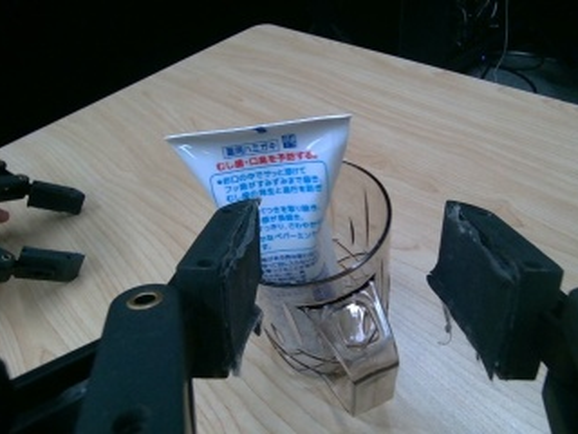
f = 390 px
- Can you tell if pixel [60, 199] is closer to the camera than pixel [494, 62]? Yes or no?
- yes
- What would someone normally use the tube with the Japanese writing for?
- It holds toothpaste, which is used with a toothbrush to clean teeth.
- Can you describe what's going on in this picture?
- A white tube printed with blue and red Japanese text stands in a clear, slightly tinted mug on a light wooden table. The black jaws of a gripper are open on either side of it, and parts of another black gripper show at the left edge. The background beyond the table is dark.
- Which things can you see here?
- I can see a tube with Japanese text, a see-through mug with a handle, black gripper jaws, a light wooden table and some cables in the dark background.
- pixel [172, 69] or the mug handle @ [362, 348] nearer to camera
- the mug handle @ [362, 348]
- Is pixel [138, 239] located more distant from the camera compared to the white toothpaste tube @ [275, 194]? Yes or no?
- yes
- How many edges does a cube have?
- A cube has twelve edges.
